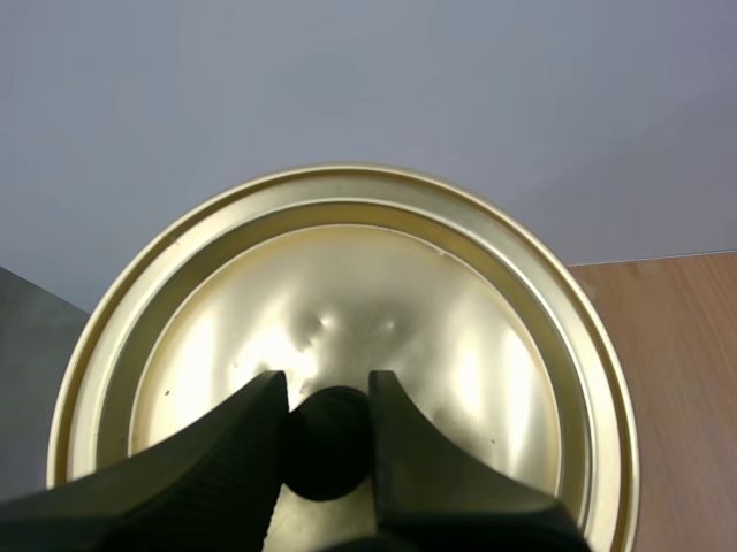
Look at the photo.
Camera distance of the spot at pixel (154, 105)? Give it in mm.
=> About 301 mm.
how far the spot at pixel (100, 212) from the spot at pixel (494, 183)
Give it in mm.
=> About 350 mm.
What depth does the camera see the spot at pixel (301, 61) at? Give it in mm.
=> About 275 mm.
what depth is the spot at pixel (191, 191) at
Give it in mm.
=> About 379 mm.
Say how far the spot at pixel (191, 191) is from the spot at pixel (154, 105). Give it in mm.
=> About 90 mm.
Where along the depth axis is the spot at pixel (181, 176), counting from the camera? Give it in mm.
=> About 362 mm.
